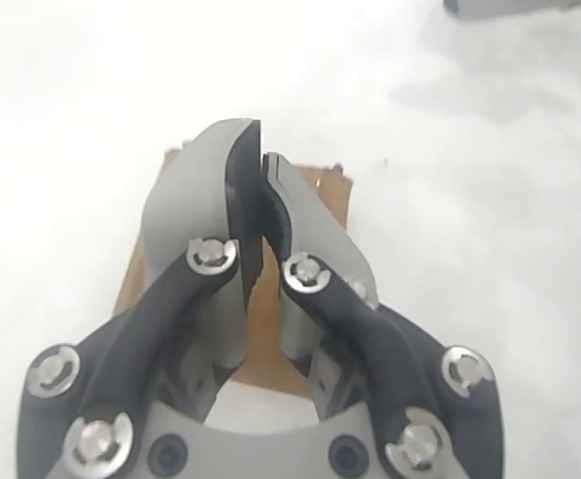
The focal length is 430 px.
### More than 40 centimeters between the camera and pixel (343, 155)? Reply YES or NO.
NO.

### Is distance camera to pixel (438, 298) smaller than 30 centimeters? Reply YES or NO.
YES.

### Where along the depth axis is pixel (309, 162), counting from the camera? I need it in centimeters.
26 centimeters.

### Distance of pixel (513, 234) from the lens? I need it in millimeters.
241 millimeters.

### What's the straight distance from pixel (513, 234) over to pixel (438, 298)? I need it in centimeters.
6 centimeters.

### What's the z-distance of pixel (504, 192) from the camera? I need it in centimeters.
25 centimeters.

